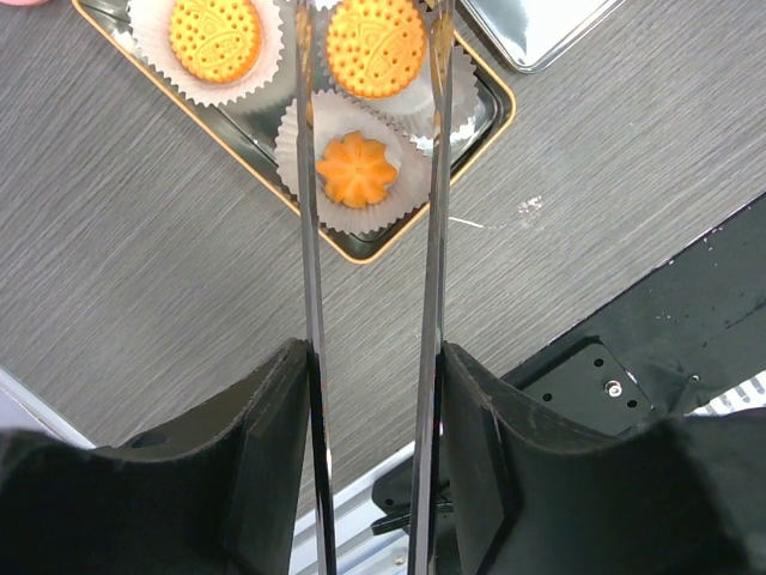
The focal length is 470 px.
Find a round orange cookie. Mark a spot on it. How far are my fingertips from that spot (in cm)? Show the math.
Where the fingertips would meet: at (373, 347), depth ≈ 14.9 cm
Round orange cookie: at (213, 32), depth ≈ 24.7 cm
Forward = object depth - fingertip depth = 24.7 - 14.9 = 9.8 cm
Right of the fingertips ≈ -8.7 cm
Down from the fingertips ≈ -15.4 cm
Total distance = √(forward² + right² + down²) = √(9.8² + (-8.7)² + (-15.4)²) = 20.2 cm
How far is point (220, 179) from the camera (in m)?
0.285
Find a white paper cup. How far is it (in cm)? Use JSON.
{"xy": [339, 116], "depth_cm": 25.9}
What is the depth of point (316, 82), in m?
0.256
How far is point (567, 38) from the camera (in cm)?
25.1
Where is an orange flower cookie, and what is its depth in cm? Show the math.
Location: (354, 168)
Edge pixels: (342, 138), (370, 204)
Apparent size = √((370 - 342)² + (204 - 138)²) = 72 px
Real size ≈ 4.0 cm
Distance = focal length · real size / apparent size = 470 · 4.0 / 72 = 26.1 cm
